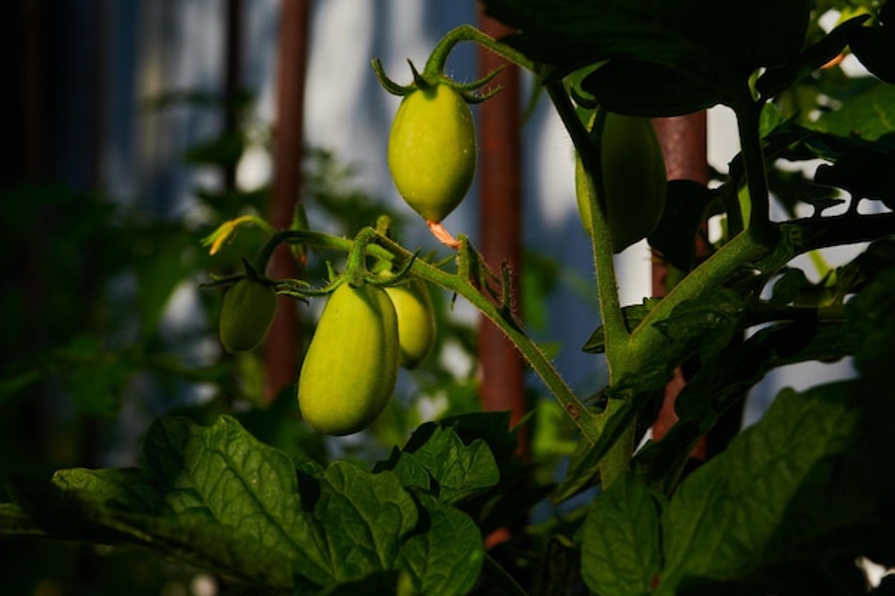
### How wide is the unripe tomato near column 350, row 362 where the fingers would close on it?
1.5 inches.

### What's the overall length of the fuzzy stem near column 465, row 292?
5.8 inches.

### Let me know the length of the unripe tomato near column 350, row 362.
2.5 inches.

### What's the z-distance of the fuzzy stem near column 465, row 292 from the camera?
27.3 inches.

